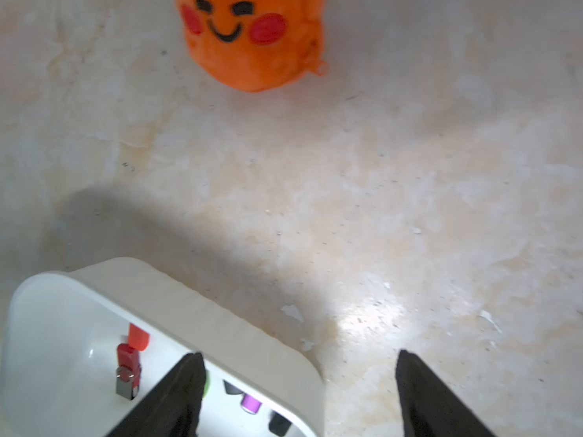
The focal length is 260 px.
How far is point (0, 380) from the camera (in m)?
0.20
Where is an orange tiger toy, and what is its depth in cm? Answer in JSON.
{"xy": [252, 31], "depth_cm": 13.4}
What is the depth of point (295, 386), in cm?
17.7
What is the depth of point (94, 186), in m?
0.23
